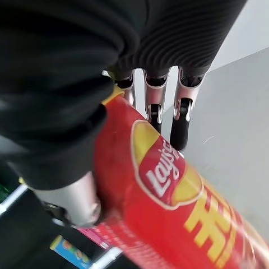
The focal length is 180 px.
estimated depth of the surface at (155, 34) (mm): 70
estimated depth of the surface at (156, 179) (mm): 83
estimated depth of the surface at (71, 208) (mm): 69
